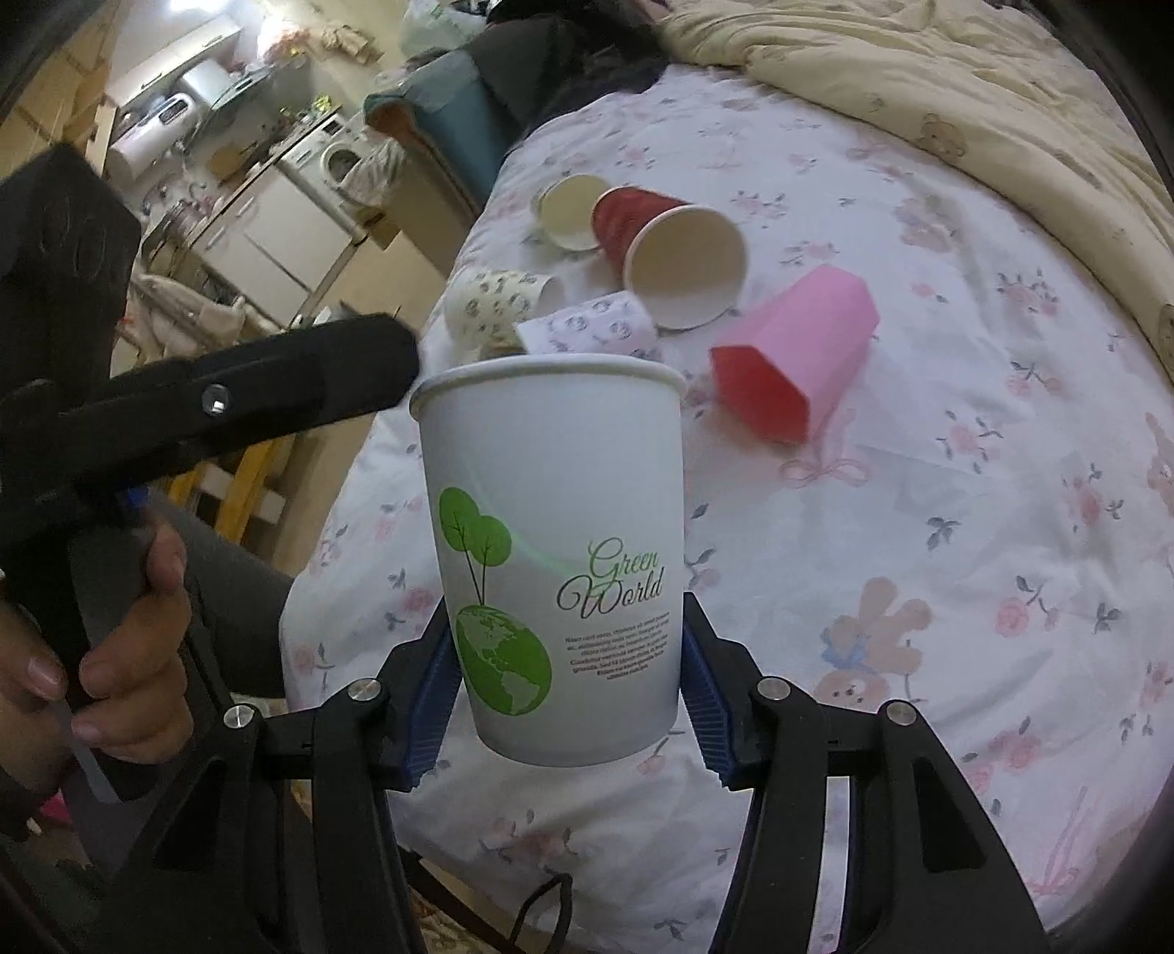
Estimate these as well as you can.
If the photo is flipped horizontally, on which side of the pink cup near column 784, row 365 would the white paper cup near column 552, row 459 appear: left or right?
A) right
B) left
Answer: A)
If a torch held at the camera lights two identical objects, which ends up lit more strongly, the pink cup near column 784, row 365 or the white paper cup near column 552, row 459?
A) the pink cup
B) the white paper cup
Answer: B)
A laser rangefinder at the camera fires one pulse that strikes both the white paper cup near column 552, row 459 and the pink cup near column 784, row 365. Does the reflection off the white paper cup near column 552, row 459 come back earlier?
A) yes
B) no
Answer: A)
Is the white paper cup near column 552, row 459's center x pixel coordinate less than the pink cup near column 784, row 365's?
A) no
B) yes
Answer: B)
